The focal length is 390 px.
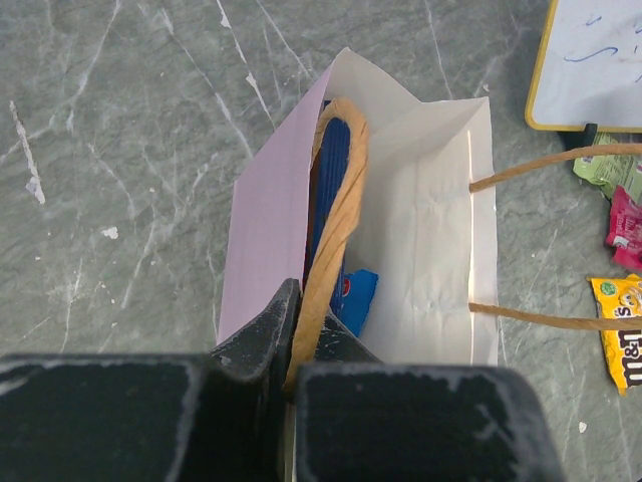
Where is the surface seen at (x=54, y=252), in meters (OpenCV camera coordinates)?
(-0.235, 0.008, 0.344)

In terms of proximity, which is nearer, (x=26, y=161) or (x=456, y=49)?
(x=26, y=161)

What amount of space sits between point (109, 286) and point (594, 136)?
1.718ft

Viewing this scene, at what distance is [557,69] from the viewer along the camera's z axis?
1.346ft

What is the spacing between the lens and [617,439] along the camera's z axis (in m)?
0.405

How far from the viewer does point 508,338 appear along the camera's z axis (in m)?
0.403

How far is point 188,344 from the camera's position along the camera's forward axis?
1.145ft

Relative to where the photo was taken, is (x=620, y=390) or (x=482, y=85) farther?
(x=482, y=85)

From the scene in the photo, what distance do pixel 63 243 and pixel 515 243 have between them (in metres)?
0.450

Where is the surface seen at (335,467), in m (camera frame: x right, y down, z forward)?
(0.001, 0.018, 0.032)

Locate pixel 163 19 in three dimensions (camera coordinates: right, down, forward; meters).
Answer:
(-0.164, -0.234, 0.406)

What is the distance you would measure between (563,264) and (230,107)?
399 millimetres

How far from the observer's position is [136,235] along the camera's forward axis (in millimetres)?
359

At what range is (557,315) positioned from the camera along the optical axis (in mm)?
420

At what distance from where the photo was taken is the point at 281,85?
415 millimetres

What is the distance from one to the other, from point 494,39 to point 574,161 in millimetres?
178

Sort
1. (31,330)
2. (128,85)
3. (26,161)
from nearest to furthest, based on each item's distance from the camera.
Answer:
(31,330) < (26,161) < (128,85)

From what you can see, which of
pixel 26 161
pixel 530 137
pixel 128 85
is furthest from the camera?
pixel 530 137

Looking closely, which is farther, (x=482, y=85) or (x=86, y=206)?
(x=482, y=85)

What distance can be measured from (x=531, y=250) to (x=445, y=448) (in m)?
0.456

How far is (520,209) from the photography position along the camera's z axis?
438 millimetres

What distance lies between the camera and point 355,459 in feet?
0.105

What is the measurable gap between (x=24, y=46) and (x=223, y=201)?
242mm
